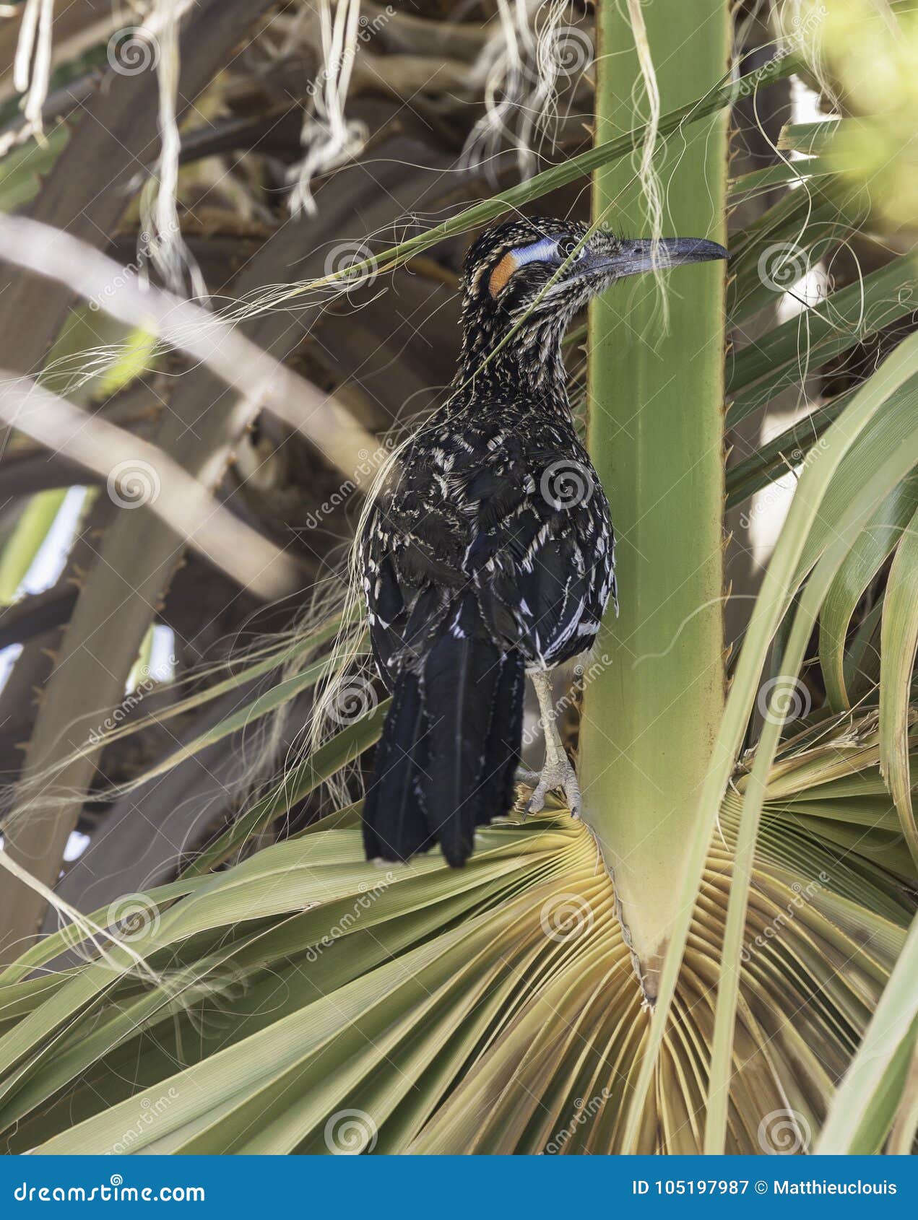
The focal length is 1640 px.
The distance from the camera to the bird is 0.638 m.
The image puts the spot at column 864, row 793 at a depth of 0.556 m.
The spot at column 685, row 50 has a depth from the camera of 0.587 m.
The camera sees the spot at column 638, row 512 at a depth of 0.589 m.
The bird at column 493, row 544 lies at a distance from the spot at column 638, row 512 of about 0.071 m.
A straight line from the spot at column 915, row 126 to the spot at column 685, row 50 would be 0.091 m long.
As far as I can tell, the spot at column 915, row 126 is 0.546 m from the camera.
